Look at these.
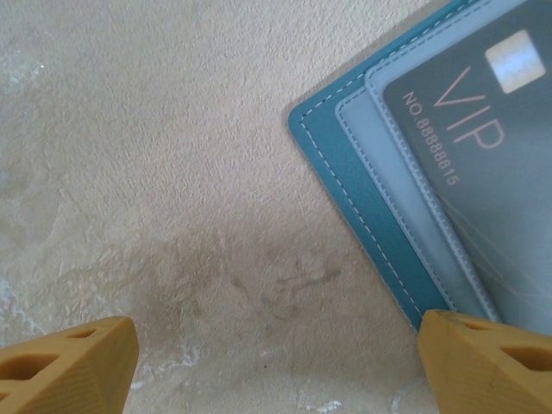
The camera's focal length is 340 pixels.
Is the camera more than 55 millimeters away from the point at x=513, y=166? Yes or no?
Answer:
Yes
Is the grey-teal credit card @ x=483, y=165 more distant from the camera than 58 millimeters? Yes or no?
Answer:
Yes
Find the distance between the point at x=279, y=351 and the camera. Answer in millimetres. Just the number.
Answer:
100
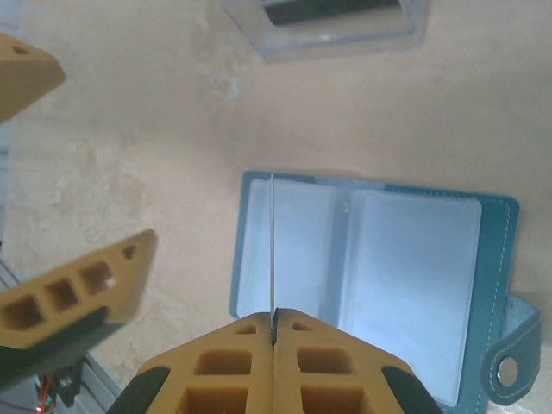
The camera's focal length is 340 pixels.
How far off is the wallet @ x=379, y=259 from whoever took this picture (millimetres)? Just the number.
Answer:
176
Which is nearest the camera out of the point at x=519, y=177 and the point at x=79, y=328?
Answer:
point at x=79, y=328
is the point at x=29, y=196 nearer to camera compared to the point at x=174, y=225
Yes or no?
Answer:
No
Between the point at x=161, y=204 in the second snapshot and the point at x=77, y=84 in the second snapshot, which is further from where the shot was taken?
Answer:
point at x=77, y=84 in the second snapshot
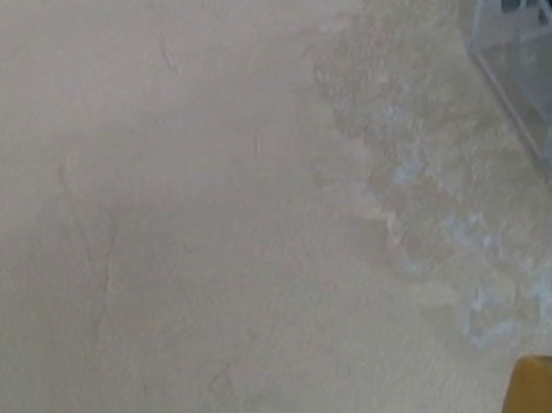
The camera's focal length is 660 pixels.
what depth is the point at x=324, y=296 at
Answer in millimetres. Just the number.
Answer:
260
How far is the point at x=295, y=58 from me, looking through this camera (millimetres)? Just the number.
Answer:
307
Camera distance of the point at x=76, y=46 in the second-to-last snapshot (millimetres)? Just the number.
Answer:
421
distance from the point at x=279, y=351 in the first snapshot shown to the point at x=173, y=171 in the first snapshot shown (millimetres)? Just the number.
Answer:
62
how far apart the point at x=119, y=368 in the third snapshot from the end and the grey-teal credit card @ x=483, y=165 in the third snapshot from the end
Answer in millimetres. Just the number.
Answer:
106
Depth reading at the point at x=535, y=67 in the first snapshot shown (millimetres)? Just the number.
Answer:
79
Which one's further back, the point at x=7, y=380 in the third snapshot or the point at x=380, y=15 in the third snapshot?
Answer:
point at x=380, y=15 in the third snapshot
